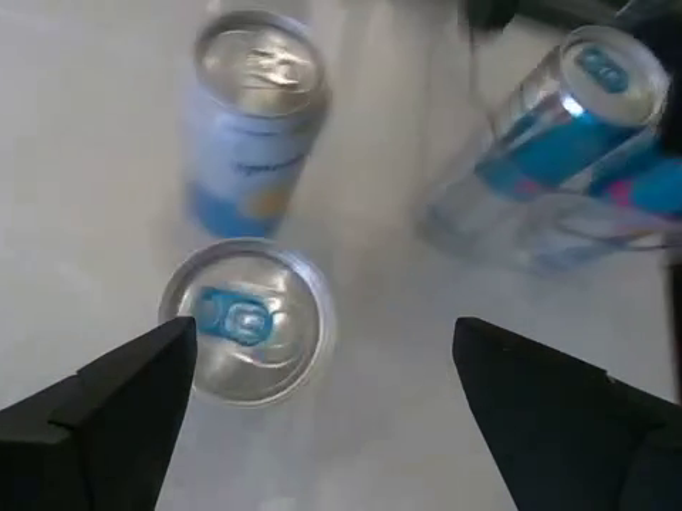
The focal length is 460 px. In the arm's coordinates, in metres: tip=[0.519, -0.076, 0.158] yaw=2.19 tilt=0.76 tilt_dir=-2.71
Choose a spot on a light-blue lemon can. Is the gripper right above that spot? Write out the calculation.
Light-blue lemon can: pixel (256, 119)
Spot straight below the gripper: (315, 355)
Offset right in the picture ≈ -0.017 m
Offset up in the picture ≈ 0.091 m
Picture right, in the arm's axes = (cos(yaw), sin(yaw)) = (cos(2.19), sin(2.19)) = (-0.580, 0.814)
Picture up, in the arm's axes = (-sin(yaw), cos(yaw)) = (-0.814, -0.580)
Move = offset right * picture right + offset up * picture up = -0.017 * (-0.580, 0.814) + 0.091 * (-0.814, -0.580) = (-0.064, -0.067) m
New position = tip + move = (0.519, -0.076) + (-0.064, -0.067) = (0.455, -0.143) m
Length of the move = sqrt((-0.064)^2 + (-0.067)^2) = 0.093 m
Lined up (within 0.02 m)? 0.093 >= 0.02, so no
